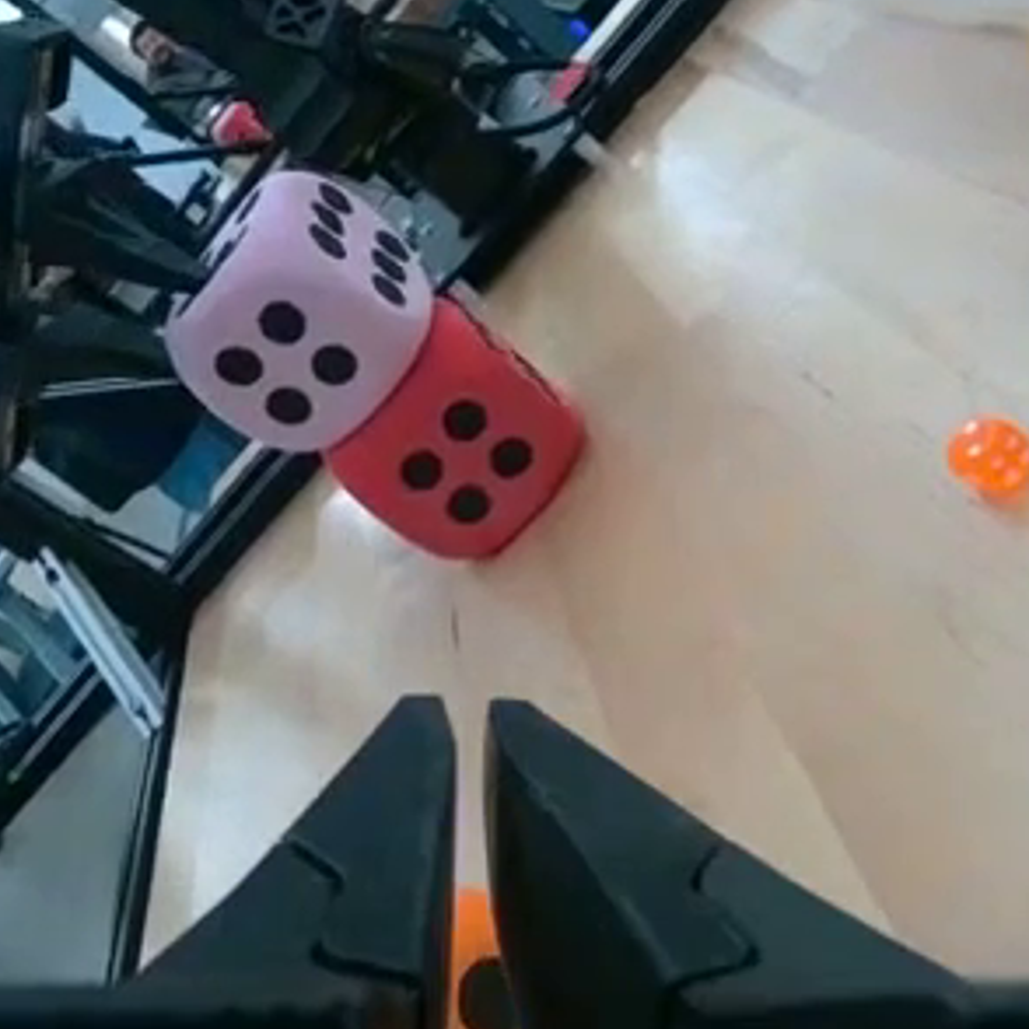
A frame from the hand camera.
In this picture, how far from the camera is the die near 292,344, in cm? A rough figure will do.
about 43 centimetres

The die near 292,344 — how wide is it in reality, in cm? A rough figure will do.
about 9 centimetres

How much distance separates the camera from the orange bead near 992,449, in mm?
about 272 millimetres

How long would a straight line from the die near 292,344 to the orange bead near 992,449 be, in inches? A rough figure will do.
about 10 inches

